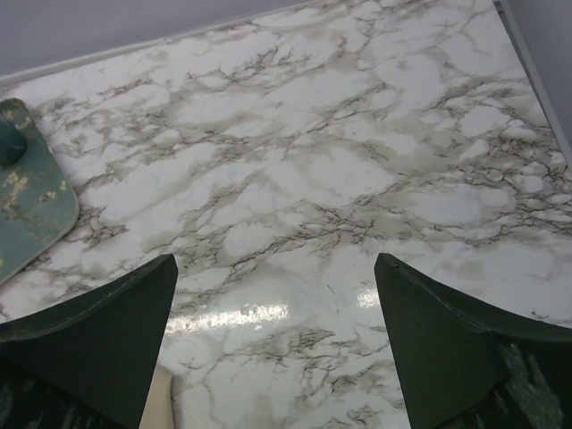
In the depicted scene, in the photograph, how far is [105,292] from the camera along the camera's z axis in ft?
0.335

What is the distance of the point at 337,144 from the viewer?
46.3cm

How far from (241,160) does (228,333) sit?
227 mm

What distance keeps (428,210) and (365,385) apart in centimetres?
20.8

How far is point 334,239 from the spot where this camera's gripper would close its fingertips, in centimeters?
27.9

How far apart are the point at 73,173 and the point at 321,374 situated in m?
0.463

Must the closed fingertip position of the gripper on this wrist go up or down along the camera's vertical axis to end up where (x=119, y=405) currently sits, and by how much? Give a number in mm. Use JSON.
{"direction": "down", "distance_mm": 35}

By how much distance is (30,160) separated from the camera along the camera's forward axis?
1.819ft

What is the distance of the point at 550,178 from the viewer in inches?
15.58

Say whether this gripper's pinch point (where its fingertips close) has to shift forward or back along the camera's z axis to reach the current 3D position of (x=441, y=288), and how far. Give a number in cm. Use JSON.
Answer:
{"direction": "back", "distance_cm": 4.6}

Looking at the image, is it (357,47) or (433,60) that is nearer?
(433,60)

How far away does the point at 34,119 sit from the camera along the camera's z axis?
1.936 ft

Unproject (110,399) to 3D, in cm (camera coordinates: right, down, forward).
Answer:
(-4.9, 5.0, 9.5)

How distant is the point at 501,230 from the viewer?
388 millimetres

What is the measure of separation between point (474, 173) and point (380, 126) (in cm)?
12.9

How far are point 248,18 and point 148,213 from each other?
356mm

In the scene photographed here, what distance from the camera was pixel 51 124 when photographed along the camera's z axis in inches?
22.79

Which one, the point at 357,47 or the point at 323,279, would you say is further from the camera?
the point at 357,47

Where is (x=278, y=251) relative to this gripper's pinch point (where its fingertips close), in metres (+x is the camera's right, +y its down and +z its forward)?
(-0.006, 0.023, 0.281)

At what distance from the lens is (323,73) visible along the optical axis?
19.87 inches

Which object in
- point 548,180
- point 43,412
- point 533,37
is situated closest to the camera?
point 43,412

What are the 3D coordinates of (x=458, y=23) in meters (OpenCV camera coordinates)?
(0.241, -0.272, 0.489)

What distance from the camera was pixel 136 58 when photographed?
592 mm

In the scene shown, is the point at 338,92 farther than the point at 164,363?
Yes

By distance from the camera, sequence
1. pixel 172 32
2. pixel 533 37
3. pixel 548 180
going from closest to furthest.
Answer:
1. pixel 548 180
2. pixel 533 37
3. pixel 172 32

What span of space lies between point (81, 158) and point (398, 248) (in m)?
0.485

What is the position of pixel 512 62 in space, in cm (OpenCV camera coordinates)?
(29.3, -20.1, 45.3)
